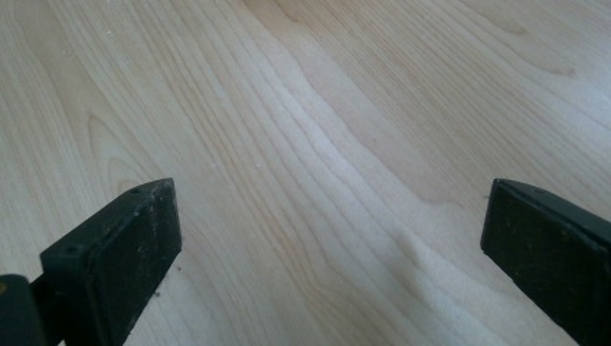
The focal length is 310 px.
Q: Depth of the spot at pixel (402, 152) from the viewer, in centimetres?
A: approx. 15.5 centimetres
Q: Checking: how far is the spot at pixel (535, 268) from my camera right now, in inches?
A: approx. 3.0 inches
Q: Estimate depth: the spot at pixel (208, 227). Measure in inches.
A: approx. 6.0 inches
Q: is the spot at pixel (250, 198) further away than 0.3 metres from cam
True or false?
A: false
